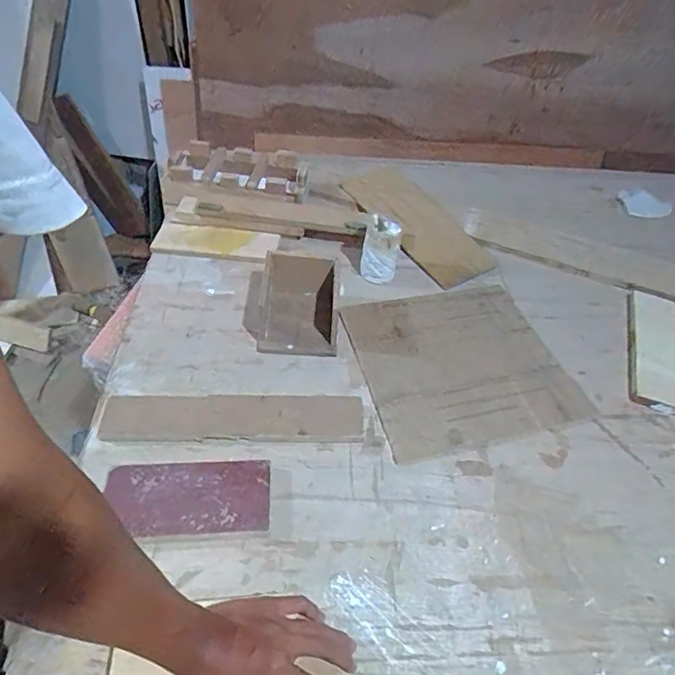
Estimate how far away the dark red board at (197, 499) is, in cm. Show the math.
Endpoints: (104, 495), (270, 488)
Actual size ≈ 19.9 cm
Size in the image = √((270 − 104)² + (495 − 488)²) = 166 px
Focal length ≈ 490 px
Distance = focal length × actual size / size in the image = 490 × 19.9 / 166 = 58.7 cm
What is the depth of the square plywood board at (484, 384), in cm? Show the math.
Endpoints: (384, 433), (576, 383)
Actual size ≈ 31.2 cm
Size in the image = √((576 − 384)² + (433 − 383)²) = 198 px
Distance = focal length × actual size / size in the image = 490 × 31.2 / 198 = 77.2 cm
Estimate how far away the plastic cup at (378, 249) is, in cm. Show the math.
Endpoints: (387, 216), (374, 283)
Actual size ≈ 12.0 cm
Size in the image = √((387 − 374)² + (283 − 216)²) = 68 px
Distance = focal length × actual size / size in the image = 490 × 12.0 / 68 = 86.5 cm
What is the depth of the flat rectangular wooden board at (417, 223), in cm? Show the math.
Endpoints: (363, 173), (473, 277)
Actual size ≈ 31.6 cm
Size in the image = √((473 − 363)² + (277 − 173)²) = 151 px
Distance = focal length × actual size / size in the image = 490 × 31.6 / 151 = 102.5 cm
